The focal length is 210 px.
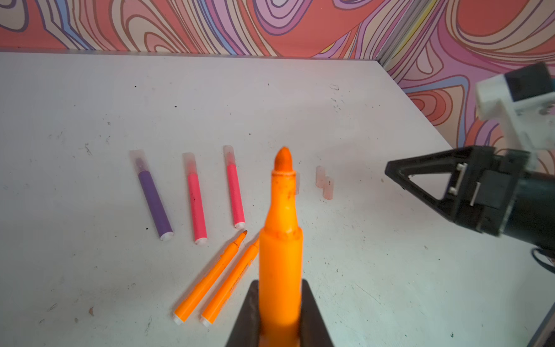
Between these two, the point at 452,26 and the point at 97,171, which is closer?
the point at 97,171

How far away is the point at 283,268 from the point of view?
0.072m

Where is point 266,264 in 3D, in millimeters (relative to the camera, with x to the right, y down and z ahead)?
(-4, 30, 73)

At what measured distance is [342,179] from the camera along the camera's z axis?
1.352 ft

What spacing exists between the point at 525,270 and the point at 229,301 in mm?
592

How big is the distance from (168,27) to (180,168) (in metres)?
0.310

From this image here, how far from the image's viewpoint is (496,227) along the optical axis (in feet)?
0.532

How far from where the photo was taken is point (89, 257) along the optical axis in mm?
240

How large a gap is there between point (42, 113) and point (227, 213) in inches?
11.91

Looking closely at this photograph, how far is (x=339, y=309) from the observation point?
29.1 cm

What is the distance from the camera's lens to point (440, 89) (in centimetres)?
64.4

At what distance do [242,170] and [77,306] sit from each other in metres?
0.243

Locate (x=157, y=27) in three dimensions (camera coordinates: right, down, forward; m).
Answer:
(-0.246, -0.280, 0.432)

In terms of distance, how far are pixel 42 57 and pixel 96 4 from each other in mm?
123

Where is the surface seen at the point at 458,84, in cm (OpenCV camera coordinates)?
(51.7, -23.9, 60.4)

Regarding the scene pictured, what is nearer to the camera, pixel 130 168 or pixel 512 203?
pixel 512 203

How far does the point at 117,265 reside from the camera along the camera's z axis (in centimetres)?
24.3

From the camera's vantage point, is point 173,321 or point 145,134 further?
point 145,134

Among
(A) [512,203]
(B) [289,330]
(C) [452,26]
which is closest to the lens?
(B) [289,330]

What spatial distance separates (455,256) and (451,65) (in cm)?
51.5

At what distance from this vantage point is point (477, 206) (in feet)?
0.581

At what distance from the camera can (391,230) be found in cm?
38.5

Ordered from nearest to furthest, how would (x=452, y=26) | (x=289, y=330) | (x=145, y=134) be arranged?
(x=289, y=330) < (x=145, y=134) < (x=452, y=26)
